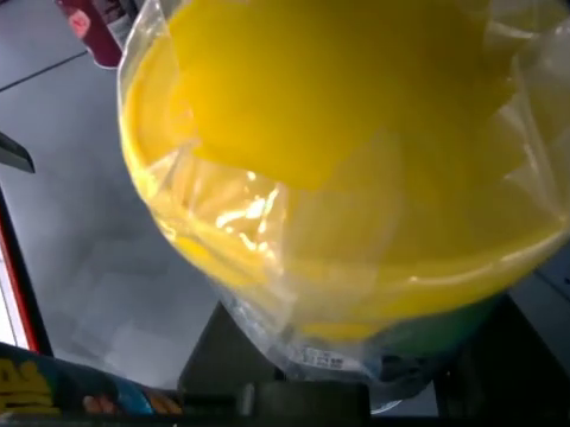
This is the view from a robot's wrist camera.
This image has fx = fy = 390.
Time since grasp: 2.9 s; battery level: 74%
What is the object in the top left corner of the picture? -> A red can or bottle
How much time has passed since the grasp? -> 2.9 s
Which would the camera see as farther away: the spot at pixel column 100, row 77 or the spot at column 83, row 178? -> The spot at pixel column 100, row 77 sits farther back.
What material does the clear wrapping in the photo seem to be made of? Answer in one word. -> Plastic
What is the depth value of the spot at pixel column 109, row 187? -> That's 0.326 m.
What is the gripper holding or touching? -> It is holding a container with a yellow top, wrapped in clear plastic.
